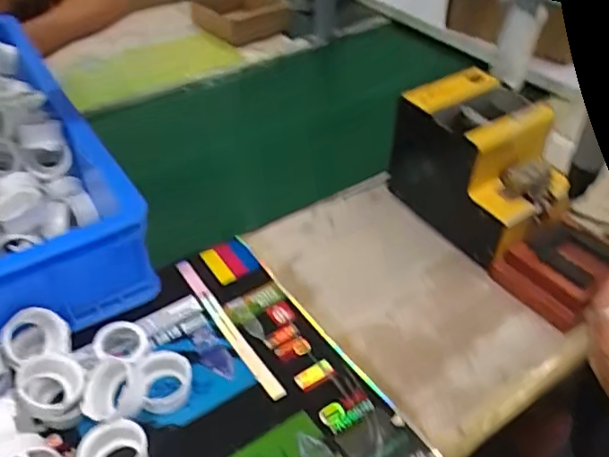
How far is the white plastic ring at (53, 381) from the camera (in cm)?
49.1
